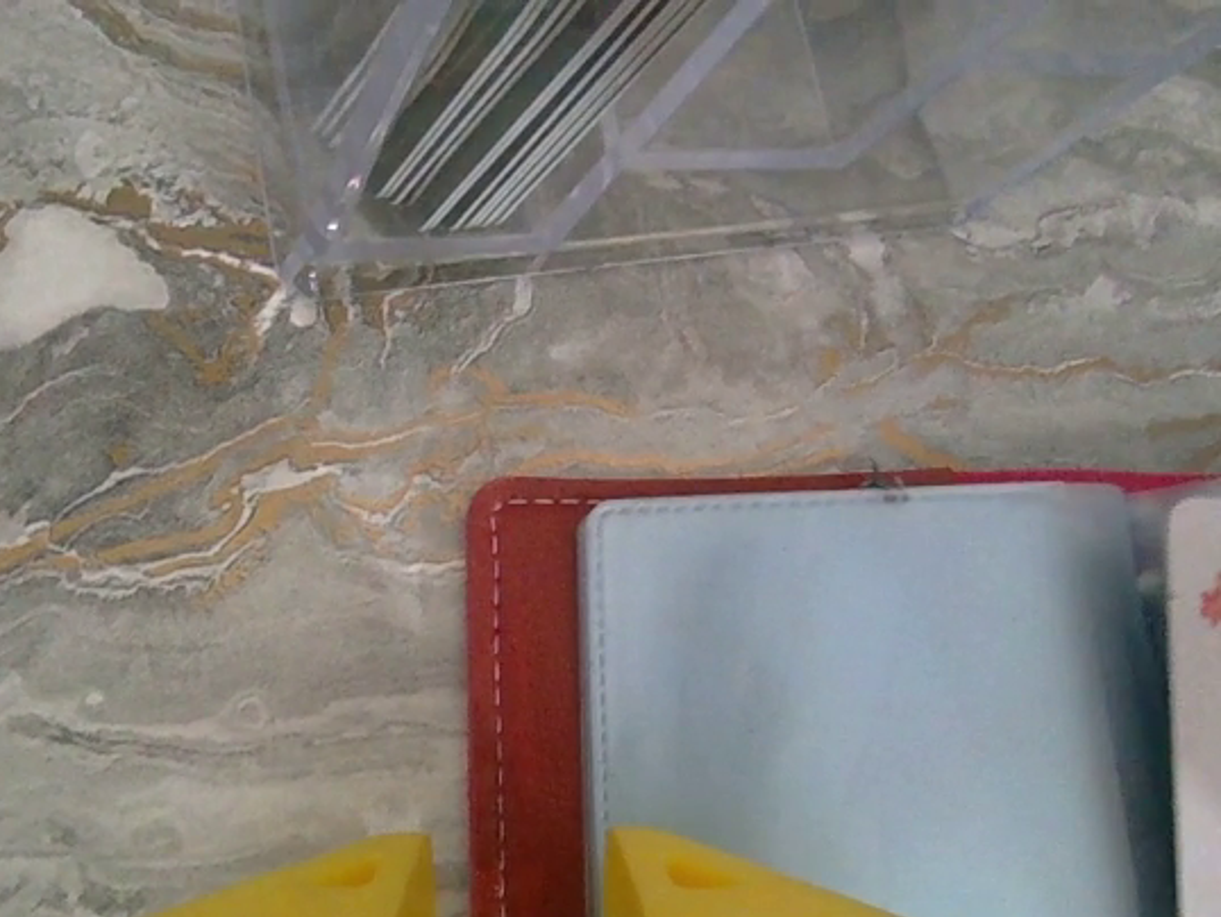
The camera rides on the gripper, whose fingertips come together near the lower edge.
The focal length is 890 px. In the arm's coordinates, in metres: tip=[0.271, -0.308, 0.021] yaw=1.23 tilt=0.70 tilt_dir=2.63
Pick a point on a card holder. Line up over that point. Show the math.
Card holder: at (890, 697)
Going straight down, the gripper lands at: (511, 874)
Offset right in the picture ≈ 0.040 m
Offset up in the picture ≈ 0.018 m
Picture right, in the arm's axes = (cos(yaw), sin(yaw)) = (cos(1.23), sin(1.23)) = (0.334, 0.942)
Picture up, in the arm's axes = (-sin(yaw), cos(yaw)) = (-0.942, 0.334)
Move = offset right * picture right + offset up * picture up = 0.040 * (0.334, 0.942) + 0.018 * (-0.942, 0.334) = (-0.004, 0.044) m
New position = tip + move = (0.271, -0.308) + (-0.004, 0.044) = (0.267, -0.264) m
Distance to move = sqrt((-0.004)^2 + 0.044^2) = 0.044 m
Lined up already (within 0.02 m)? 0.044 >= 0.02, so no
